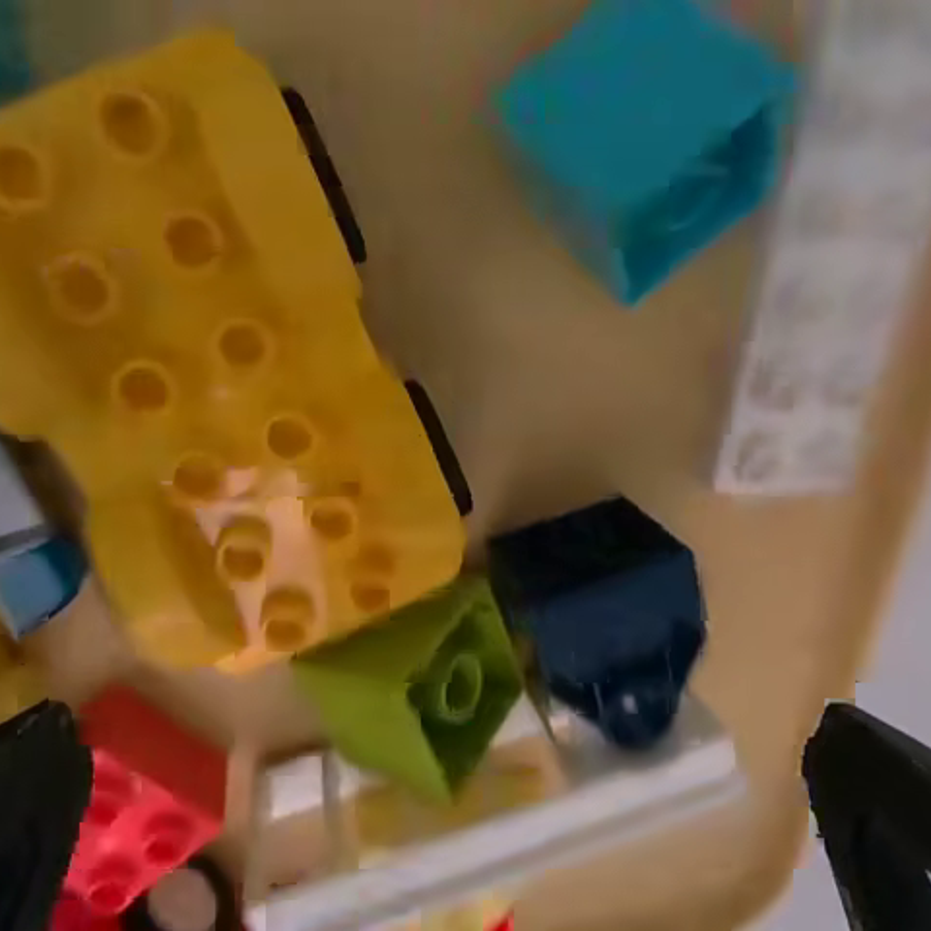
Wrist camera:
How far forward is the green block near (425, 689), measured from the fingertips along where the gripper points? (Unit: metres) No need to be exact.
About 0.04 m
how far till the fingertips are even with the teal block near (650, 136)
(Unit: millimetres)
About 61 mm
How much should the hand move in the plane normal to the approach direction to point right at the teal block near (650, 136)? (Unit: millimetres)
33 mm to the right, 68 mm up
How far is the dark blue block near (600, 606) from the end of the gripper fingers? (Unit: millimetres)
About 55 mm
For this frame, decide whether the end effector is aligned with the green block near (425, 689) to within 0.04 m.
Yes
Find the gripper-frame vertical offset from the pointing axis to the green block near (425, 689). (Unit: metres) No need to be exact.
0.03 m down
